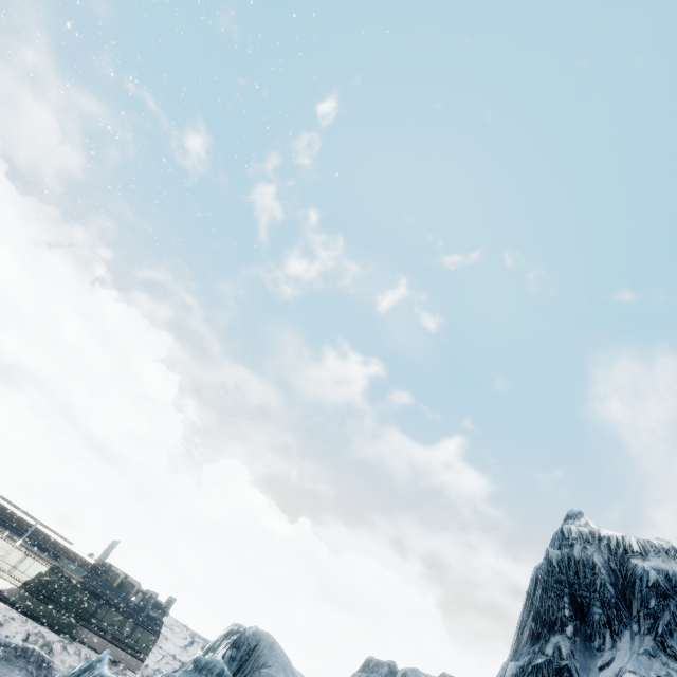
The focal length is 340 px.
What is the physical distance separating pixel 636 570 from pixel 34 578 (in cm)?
4063

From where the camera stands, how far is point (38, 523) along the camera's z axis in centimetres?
2973

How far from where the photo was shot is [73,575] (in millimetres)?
28281

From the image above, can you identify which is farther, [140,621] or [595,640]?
[140,621]

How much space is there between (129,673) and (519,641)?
3063cm

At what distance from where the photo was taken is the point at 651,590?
15750mm

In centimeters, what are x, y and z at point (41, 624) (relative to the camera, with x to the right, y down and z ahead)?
(-2265, 2185, 2584)

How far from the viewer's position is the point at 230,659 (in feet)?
24.1

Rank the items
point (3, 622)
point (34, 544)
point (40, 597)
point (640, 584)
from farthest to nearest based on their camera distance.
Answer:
1. point (34, 544)
2. point (40, 597)
3. point (3, 622)
4. point (640, 584)

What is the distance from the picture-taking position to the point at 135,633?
29.0 metres

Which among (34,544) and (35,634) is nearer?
(35,634)

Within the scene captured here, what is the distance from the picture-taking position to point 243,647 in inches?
304

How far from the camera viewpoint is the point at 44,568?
88.7 feet

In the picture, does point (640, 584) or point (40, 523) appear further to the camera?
point (40, 523)

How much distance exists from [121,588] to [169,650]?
1694 cm

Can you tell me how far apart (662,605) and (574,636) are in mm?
3999

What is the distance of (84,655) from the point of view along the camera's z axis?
80.5 feet

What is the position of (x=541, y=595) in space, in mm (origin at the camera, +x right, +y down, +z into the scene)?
(10828, 13712, 18094)

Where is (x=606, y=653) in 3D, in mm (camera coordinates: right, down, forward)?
(11524, 13524, 14547)

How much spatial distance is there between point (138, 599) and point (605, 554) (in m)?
46.8

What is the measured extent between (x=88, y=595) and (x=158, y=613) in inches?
646

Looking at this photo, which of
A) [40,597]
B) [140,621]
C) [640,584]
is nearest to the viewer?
[640,584]

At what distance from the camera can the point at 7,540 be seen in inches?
1043
